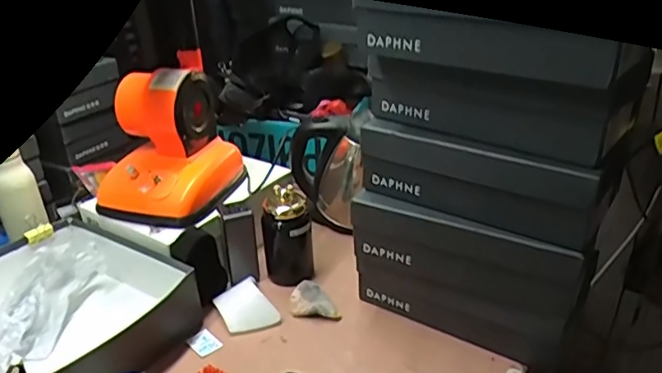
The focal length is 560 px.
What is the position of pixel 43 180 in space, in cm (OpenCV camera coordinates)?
(-52.8, -1.1, 102.9)

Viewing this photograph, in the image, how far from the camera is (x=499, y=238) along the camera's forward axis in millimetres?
669

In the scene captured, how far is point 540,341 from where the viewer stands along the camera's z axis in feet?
2.319

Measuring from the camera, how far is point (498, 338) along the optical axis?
728mm

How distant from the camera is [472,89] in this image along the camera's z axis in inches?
24.87

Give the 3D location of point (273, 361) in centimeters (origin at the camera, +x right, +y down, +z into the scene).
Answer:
(-7.9, 23.9, 76.7)

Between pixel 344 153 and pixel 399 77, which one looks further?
pixel 344 153

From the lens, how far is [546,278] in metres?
0.673

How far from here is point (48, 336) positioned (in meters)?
0.780

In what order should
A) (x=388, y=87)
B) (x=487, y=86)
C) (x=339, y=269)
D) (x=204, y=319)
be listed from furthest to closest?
(x=339, y=269), (x=204, y=319), (x=388, y=87), (x=487, y=86)

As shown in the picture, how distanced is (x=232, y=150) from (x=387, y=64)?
384 mm

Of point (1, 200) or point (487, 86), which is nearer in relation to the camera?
point (487, 86)

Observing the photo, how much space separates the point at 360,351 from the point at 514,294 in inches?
8.89

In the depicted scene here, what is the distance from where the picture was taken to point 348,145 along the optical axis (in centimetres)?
89.3

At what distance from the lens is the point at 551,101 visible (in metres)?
0.578

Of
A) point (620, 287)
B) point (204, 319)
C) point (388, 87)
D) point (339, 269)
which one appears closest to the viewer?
point (388, 87)

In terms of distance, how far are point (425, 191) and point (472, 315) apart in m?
0.178

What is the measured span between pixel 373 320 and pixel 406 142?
0.932ft

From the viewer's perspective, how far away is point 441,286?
2.447 feet

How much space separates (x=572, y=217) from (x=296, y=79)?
66.4cm

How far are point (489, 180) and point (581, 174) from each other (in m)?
0.097

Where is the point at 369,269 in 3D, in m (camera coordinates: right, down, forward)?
(0.055, 0.120, 0.805)

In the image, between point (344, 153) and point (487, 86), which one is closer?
point (487, 86)
